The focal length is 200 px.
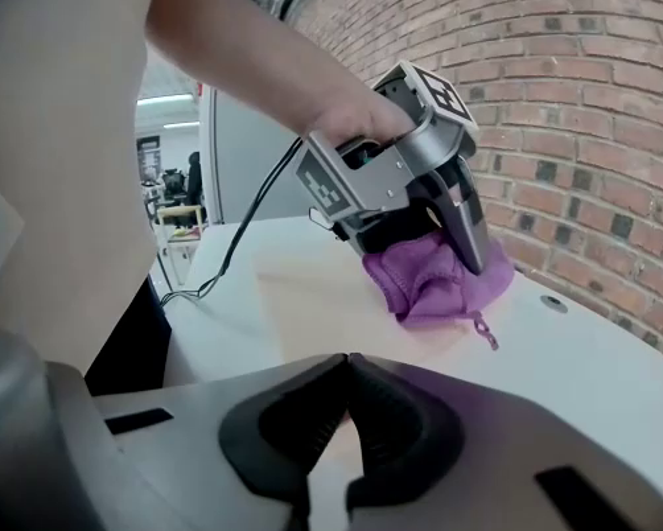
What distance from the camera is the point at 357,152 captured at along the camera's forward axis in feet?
0.414

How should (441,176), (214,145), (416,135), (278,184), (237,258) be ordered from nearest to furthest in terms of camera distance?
1. (416,135)
2. (441,176)
3. (237,258)
4. (214,145)
5. (278,184)

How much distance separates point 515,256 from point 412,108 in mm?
461

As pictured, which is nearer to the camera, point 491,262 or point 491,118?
point 491,262

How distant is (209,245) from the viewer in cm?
48.9

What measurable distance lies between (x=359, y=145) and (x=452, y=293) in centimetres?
14.6

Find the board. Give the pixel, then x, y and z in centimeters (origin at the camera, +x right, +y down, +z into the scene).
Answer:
(305, 300), at (-3.9, 5.2, 29.7)

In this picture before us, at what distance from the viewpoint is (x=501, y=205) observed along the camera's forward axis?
37.5 centimetres

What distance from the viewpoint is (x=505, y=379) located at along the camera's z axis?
0.524 ft

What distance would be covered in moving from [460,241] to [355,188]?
109mm

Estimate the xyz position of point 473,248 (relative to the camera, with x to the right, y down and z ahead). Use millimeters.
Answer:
(124, -13, 151)

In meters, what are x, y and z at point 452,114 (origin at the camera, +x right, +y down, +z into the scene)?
(0.091, -0.115, 0.113)

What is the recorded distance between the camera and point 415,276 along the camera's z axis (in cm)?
16.2

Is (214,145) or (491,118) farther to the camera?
(214,145)

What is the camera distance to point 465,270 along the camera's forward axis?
0.166 meters

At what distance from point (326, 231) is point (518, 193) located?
51.7cm

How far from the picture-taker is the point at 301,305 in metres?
0.285

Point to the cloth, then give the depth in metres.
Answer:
(429, 284), 0.159 metres

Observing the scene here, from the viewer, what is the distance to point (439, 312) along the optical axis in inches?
6.33
